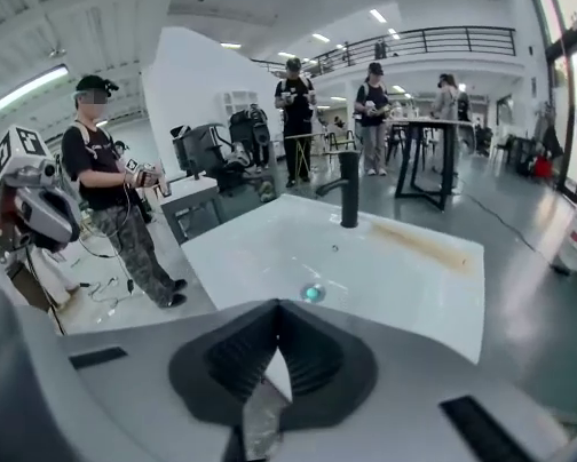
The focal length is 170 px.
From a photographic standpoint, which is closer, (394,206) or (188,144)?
(394,206)

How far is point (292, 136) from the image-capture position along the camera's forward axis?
1939 millimetres

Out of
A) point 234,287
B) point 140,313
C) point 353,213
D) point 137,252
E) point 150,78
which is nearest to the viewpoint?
point 234,287

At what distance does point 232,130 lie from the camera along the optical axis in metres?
2.272

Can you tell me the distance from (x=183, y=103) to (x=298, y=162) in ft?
8.100

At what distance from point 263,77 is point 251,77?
1.598ft

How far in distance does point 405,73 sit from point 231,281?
593.1 cm

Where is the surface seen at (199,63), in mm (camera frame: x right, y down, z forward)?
(-1765, -3312, 2287)

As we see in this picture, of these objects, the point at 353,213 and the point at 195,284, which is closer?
the point at 353,213

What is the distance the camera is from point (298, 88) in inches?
63.30

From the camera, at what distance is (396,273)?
0.277m

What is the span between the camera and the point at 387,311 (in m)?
0.228

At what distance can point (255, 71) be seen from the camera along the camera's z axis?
3.360 m

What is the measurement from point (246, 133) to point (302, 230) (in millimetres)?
2357

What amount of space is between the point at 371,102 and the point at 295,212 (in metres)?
2.111

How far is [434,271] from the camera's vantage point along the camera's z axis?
252 millimetres

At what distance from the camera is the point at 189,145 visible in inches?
85.92

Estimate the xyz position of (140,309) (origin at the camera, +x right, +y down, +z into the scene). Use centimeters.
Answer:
(-123.6, 69.5, 113.6)

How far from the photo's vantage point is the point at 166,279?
121.2 cm

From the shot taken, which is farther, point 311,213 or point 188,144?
point 188,144

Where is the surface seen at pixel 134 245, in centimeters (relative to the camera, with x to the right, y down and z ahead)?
(-96.0, 11.1, 86.8)

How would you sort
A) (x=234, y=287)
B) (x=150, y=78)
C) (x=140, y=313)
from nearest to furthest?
(x=234, y=287) → (x=140, y=313) → (x=150, y=78)

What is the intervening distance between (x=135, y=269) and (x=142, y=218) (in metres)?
0.347
